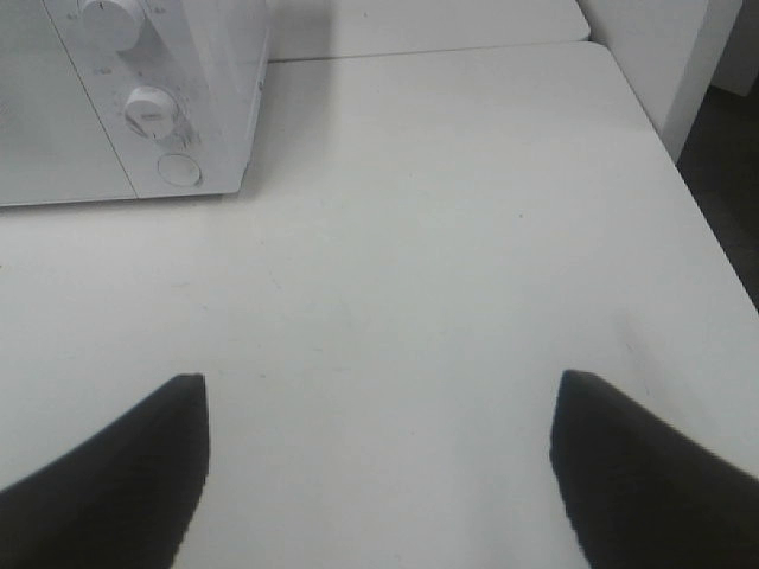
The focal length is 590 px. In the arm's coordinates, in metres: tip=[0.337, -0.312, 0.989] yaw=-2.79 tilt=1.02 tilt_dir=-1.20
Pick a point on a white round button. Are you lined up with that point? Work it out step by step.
White round button: at (114, 23)
Where the gripper would land if lowered straight down: below the image
Offset right in the image ≈ -0.172 m
Offset up in the image ≈ 0.316 m
Image right, in the arm's axes = (cos(yaw), sin(yaw)) = (cos(-2.79), sin(-2.79)) = (-0.939, -0.344)
Image up, in the arm's axes = (-sin(yaw), cos(yaw)) = (0.344, -0.939)
Move = offset right × image right + offset up × image up = -0.172 × (-0.939, -0.344) + 0.316 × (0.344, -0.939) = (0.270, -0.238) m
Goal = tip + move = (0.337, -0.312) + (0.270, -0.238) = (0.607, -0.550) m
Distance to move = √(0.270² + (-0.238)²) = 0.360 m
Lined up (within 0.02 m)? 0.360 ≥ 0.02, so no
